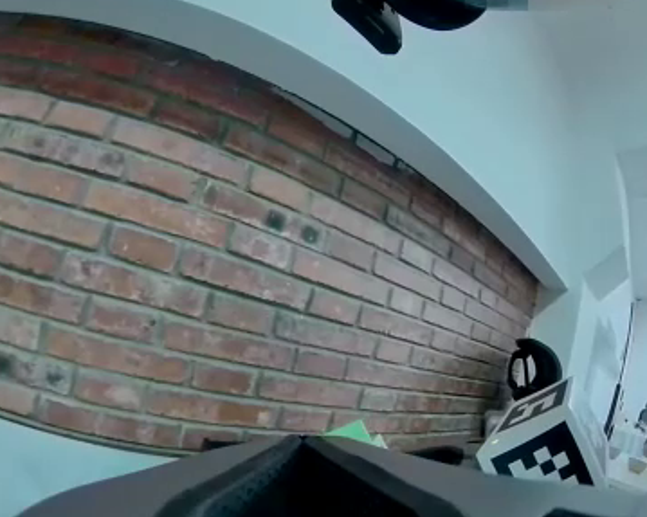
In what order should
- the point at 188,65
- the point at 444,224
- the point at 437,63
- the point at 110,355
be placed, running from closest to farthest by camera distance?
the point at 110,355, the point at 188,65, the point at 437,63, the point at 444,224

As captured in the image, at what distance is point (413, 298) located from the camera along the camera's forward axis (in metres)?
0.626

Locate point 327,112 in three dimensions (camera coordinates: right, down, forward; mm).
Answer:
(11, -296, 531)

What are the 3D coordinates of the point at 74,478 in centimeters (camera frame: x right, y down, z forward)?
(-31.4, 26.8, 19.0)

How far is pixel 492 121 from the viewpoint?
60.9cm

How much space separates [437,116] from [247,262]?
1.472 ft

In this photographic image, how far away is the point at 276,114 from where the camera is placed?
48.5cm

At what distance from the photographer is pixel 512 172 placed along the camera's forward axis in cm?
64.0

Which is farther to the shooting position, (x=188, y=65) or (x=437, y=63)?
(x=437, y=63)

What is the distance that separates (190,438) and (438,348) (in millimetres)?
615

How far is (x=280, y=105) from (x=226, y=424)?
59.3 cm

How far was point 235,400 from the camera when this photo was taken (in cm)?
41.0

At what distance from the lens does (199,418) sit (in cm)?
37.6

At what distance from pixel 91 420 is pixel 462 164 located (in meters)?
0.813

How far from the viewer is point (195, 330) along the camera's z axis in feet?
1.286

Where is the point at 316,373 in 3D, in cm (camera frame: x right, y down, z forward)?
(-1.2, 22.1, 48.9)

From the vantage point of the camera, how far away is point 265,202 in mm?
467

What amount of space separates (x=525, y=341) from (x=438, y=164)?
55.9 cm

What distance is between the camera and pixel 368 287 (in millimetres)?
562

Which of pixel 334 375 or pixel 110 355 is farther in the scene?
pixel 334 375

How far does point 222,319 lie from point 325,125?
422 mm

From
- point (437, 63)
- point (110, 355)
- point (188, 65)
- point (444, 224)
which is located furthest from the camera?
point (444, 224)

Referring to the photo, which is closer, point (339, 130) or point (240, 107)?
point (240, 107)
